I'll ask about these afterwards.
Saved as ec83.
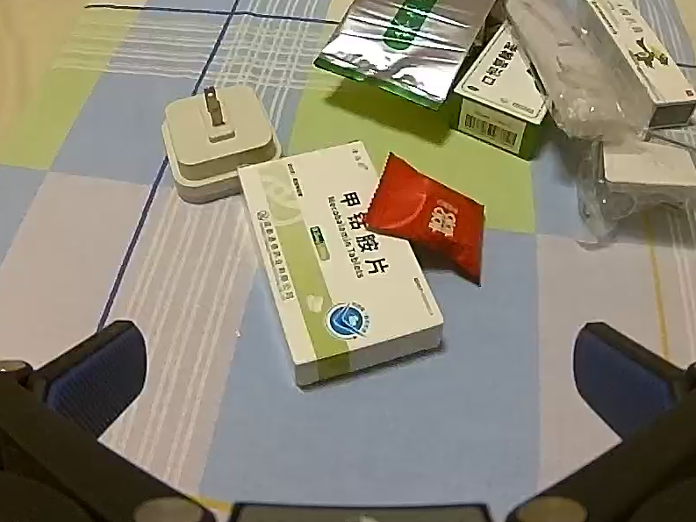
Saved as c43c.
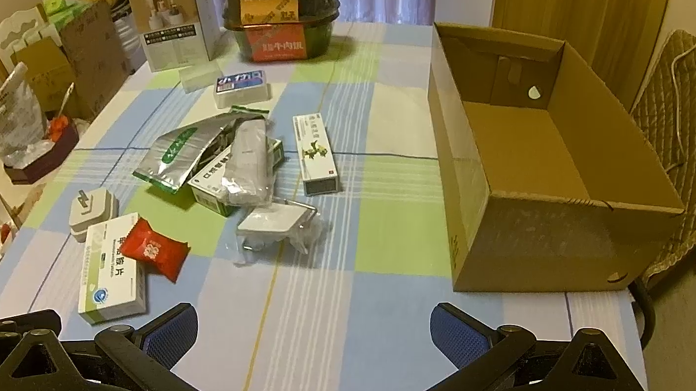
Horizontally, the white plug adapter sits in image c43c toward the left.
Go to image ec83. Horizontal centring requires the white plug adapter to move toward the right.
